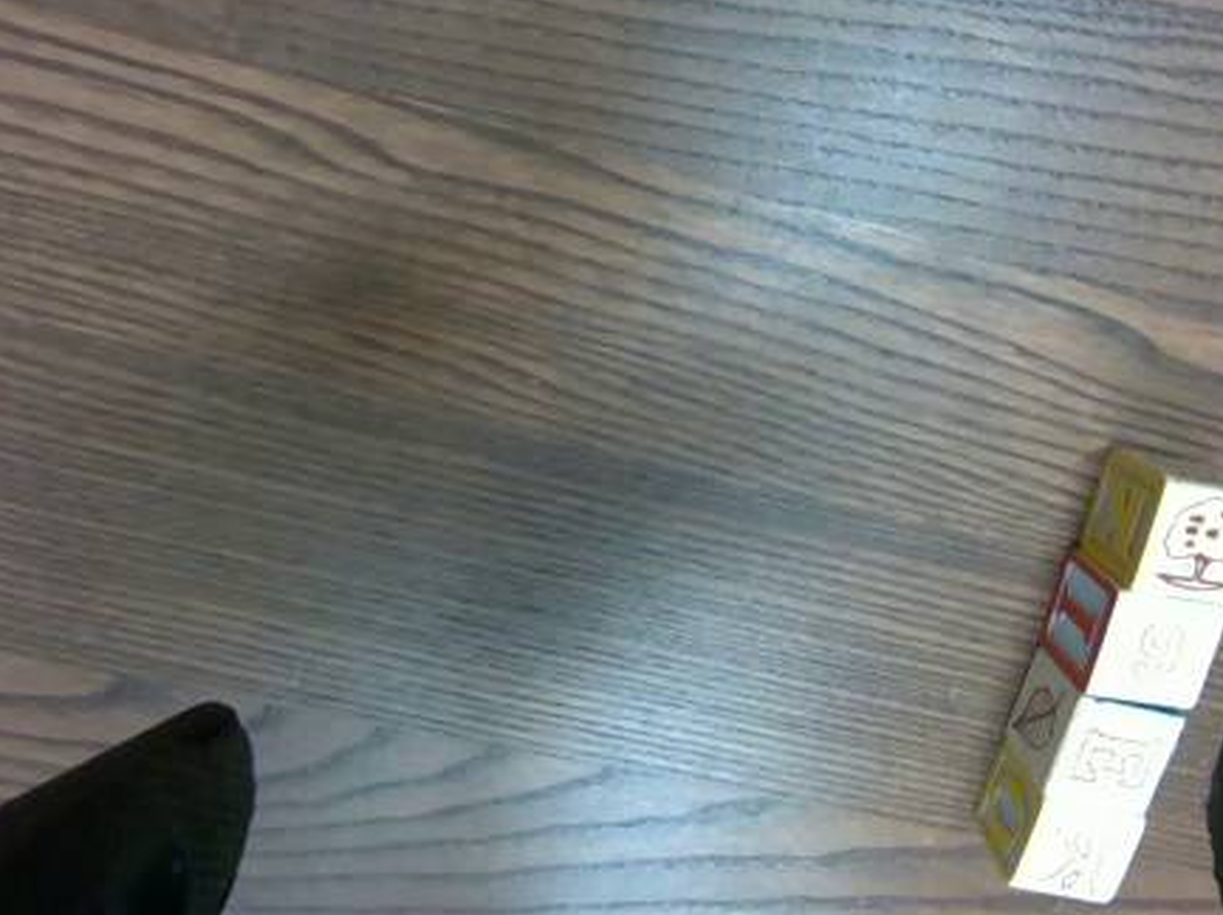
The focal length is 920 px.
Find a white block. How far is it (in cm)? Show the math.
Pixel: (1131, 642)
Endpoints: (1107, 698), (1144, 598)
Span in the image = √((1144 - 1107)² + (698 - 598)²) = 107 px
Real span ≈ 2.8 cm
Distance from the camera = focal length × real span / span in the image = 920 × 2.8 / 107 = 24.1 cm
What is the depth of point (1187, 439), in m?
0.249
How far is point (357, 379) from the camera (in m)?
0.228
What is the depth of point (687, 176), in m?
0.222
